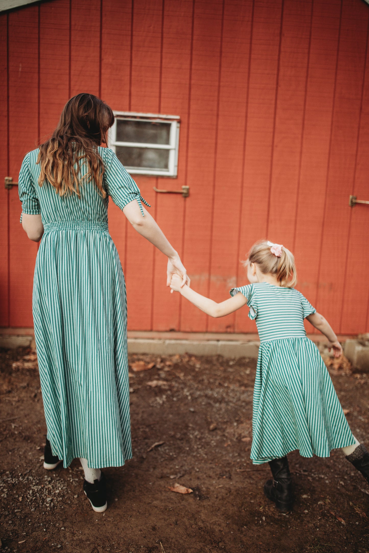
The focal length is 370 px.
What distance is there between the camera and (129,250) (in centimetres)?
397

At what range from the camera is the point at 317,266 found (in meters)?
4.10

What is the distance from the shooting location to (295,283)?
78.9 inches

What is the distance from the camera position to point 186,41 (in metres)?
3.69

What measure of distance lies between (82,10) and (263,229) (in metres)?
2.78

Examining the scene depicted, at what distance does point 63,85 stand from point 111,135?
66cm

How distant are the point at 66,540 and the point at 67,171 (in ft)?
5.44

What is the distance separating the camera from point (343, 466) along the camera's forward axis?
2.37 meters

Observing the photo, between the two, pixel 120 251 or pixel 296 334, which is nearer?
pixel 296 334

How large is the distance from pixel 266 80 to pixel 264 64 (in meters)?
0.15

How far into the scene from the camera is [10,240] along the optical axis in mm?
3846

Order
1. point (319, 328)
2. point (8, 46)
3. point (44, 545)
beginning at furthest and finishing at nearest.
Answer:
1. point (8, 46)
2. point (319, 328)
3. point (44, 545)

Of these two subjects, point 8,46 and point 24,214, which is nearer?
point 24,214

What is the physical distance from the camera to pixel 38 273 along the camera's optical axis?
1.77 m

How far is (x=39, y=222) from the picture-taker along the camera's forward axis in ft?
6.19

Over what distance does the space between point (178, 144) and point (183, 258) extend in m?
1.18

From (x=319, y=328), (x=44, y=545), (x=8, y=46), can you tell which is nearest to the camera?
(x=44, y=545)

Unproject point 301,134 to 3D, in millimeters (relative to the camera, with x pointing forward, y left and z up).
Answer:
(3920, -1231, 1498)

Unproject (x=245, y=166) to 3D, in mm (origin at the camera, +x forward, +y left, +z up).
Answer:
(3934, -641, 1159)

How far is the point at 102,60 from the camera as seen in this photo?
12.0 ft

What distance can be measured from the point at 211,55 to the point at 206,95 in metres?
0.37

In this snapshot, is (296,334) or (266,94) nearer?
(296,334)

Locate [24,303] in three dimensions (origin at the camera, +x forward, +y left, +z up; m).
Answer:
(3.92, 1.68, -0.29)
